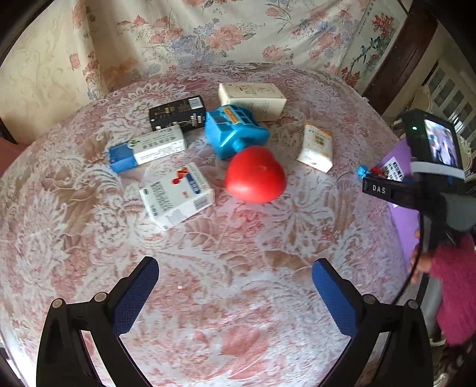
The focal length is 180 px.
Query: To get the beige box seen at <265, 100> to the red heart-shaped toy seen at <255, 178>, which way does it have to go in the frame: down or up?
Result: down
Query: For grasp planning: is the width of the red heart-shaped toy seen at <255, 178> less than 40 mm? Answer yes or no.
Result: no
Query: So if the blue toy seen at <232, 129> were to go to where the red heart-shaped toy seen at <255, 178> is, what's that move in the camera's left/right, up/down and forward/back? Answer in mm.
Result: right: 24, down: 62 and back: 21
